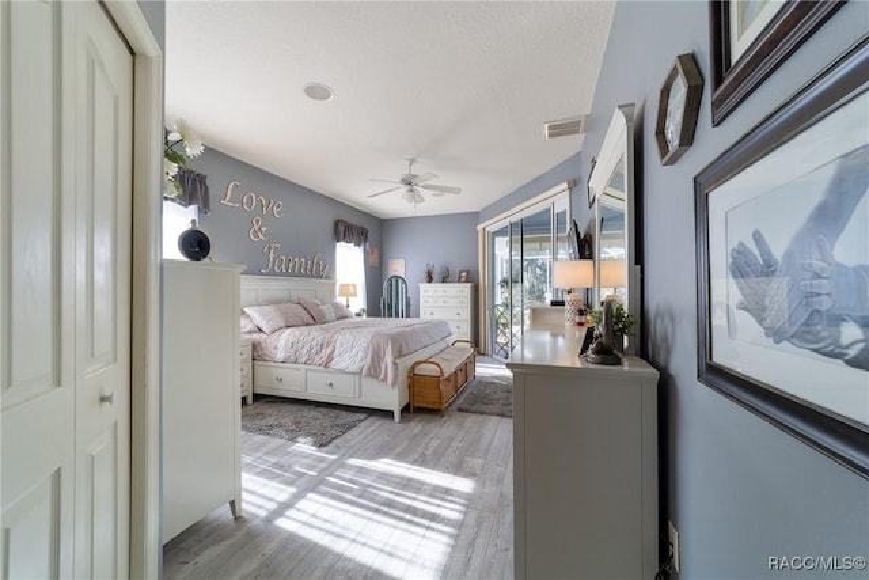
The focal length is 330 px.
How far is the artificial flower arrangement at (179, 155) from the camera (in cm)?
153.8
